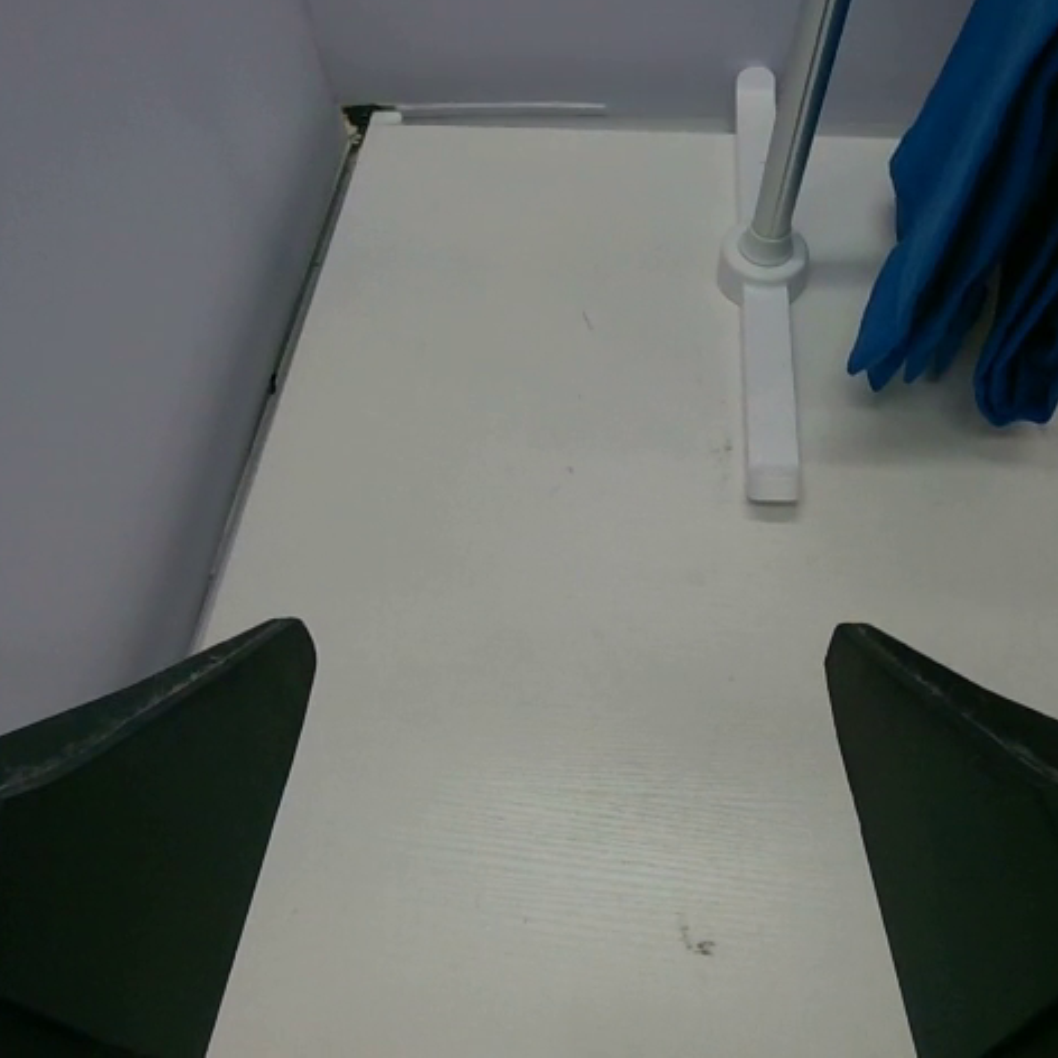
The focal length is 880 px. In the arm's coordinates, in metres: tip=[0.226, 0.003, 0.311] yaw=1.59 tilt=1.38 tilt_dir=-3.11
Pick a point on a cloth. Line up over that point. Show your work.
Cloth: pixel (1007, 207)
Going straight down, the gripper lands at: (624, 873)
Offset right in the picture ~ 0.170 m
Offset up in the picture ~ 0.242 m
Picture right, in the arm's axes = (cos(yaw), sin(yaw)) = (cos(1.59), sin(1.59)) = (-0.019, 1.000)
Picture up, in the arm's axes = (-sin(yaw), cos(yaw)) = (-1.000, -0.019)
Move = offset right * picture right + offset up * picture up = 0.170 * (-0.019, 1.000) + 0.242 * (-1.000, -0.019) = (-0.245, 0.165) m
New position = tip + move = (0.226, 0.003) + (-0.245, 0.165) = (-0.019, 0.168) m
Distance to move = sqrt((-0.245)**2 + 0.165**2) = 0.295 m
Lined up before moving (within 0.02 m)? 0.295 >= 0.02, so no
